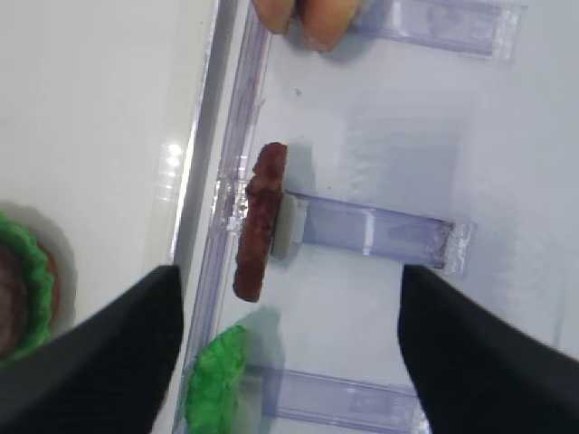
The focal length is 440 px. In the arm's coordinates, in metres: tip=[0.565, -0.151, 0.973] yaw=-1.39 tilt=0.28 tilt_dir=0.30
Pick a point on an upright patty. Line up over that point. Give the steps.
Upright patty: pixel (258, 235)
Spot straight below the gripper: (297, 221)
Gap right in the image ≈ -0.018 m
Gap up in the image ≈ 0.000 m
Image right, in the arm's axes = (cos(yaw), sin(yaw)) = (cos(-1.39), sin(-1.39)) = (0.180, -0.984)
Image up, in the arm's axes = (-sin(yaw), cos(yaw)) = (0.984, 0.180)
Move = gap right * image right + gap up * image up = -0.018 * (0.180, -0.984) + 0.000 * (0.984, 0.180) = (-0.003, 0.018) m
Goal = tip + move = (0.565, -0.151) + (-0.003, 0.018) = (0.562, -0.133) m
Distance to move = sqrt((-0.003)^2 + 0.018^2) = 0.018 m
Lined up already (within 0.02 m)? 0.018 < 0.02, so yes
